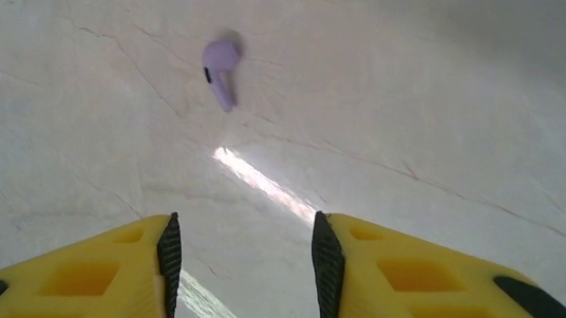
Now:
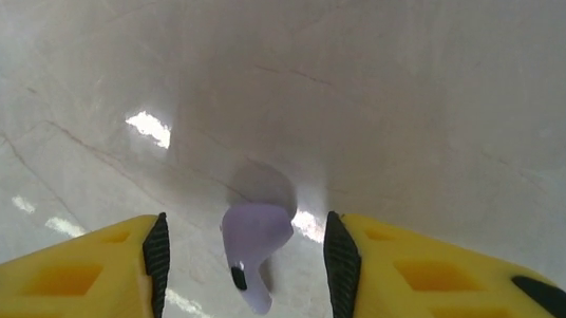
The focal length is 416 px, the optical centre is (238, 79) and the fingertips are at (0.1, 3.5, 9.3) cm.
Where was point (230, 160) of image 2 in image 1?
[211, 27]
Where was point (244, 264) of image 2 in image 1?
[208, 65]
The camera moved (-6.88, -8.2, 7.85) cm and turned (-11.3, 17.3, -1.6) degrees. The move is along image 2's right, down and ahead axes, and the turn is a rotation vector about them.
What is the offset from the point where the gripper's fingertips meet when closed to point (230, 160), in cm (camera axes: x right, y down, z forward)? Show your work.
Match in image 1: (211, 27)
Lens distortion: small
Without the rotation = (211, 27) rotated by (11.3, -17.3, 1.6) degrees = (76, -70)
Disparity in y = -70 - 160 = -230 px
Pixels from centre = -70 - 79 = -149 px
Depth = (focal length * move down - pixels from centre * move ahead) / disparity = (416 * (-8.2) - (-149) * 7.85) / (-230) = (-3411.2 - (-1169.65)) / (-230) = -2241.55 / (-230) = 9.7 cm
Right of the camera = (x - centre x) * depth / focal length = (230 - 238) * 9.7 / 416 = -0.2 cm
Down from the camera = (y - centre y) * depth / focal length = (160 - 79) * 9.7 / 416 = 1.9 cm
From the fingertips = (right, down, depth) - fingertips = (-0.2, 1.9, 9.7) - (0.1, 3.5, 9.3) = (-0.3, -1.6, 0.4) cm
Between the fingers? maybe
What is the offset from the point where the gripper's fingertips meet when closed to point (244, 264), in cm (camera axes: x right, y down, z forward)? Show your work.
Match in image 1: (208, 65)
Lens distortion: small
Without the rotation = (208, 65) rotated by (11.3, -17.3, 1.6) degrees = (73, -26)
Disparity in y = -26 - 264 = -290 px
Pixels from centre = -26 - 79 = -105 px
Depth = (focal length * move down - pixels from centre * move ahead) / disparity = (416 * (-8.2) - (-105) * 7.85) / (-290) = (-3411.2 - (-824.25)) / (-290) = -2586.95 / (-290) = 8.9 cm
Right of the camera = (x - centre x) * depth / focal length = (244 - 238) * 8.9 / 416 = 0.1 cm
Down from the camera = (y - centre y) * depth / focal length = (264 - 79) * 8.9 / 416 = 4.0 cm
From the fingertips = (right, down, depth) - fingertips = (0.1, 4.0, 8.9) - (0.1, 3.5, 9.3) = (0.0, 0.5, -0.4) cm
Between the fingers? yes
